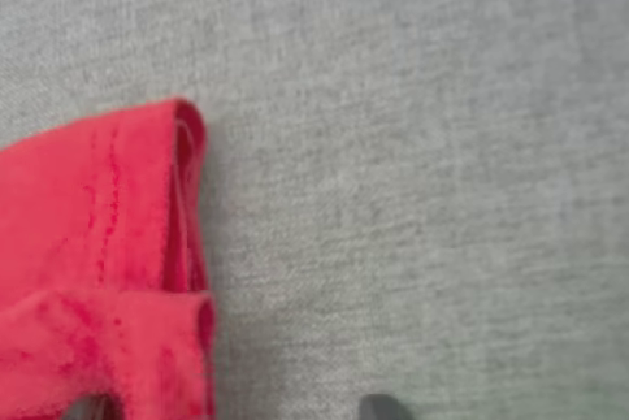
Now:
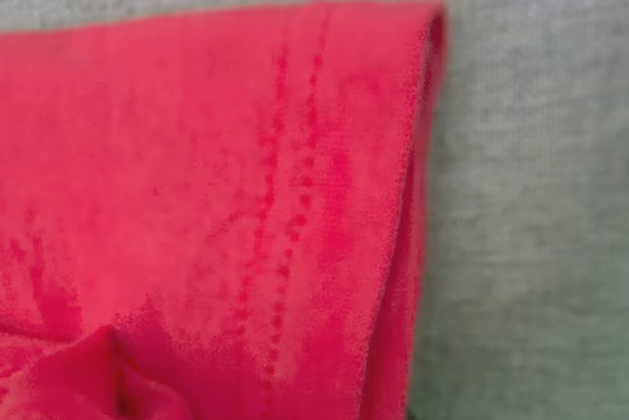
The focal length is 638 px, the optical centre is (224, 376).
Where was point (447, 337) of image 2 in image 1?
[232, 339]
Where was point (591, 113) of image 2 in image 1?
[308, 183]
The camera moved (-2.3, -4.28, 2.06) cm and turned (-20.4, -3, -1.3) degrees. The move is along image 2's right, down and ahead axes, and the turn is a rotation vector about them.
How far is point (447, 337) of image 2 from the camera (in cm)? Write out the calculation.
Same point in image 1: (232, 339)
Lens distortion: small
With the camera's turn undone = (232, 339) rotated by (20.4, 3, 1.3) degrees = (272, 96)
Shift in y = 96 - 337 = -241 px
Pixels from centre = 96 - 376 = -280 px
Depth = (focal length * move down - pixels from centre * move ahead) / shift = (638 * (-4.28) - (-280) * 2.06) / (-241) = (-2730.64 - (-576.8)) / (-241) = -2153.84 / (-241) = 8.9 cm
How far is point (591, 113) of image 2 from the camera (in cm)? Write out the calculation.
Same point in image 1: (308, 183)
Lens distortion: too large to triangulate
Estimated depth: about 7.8 cm
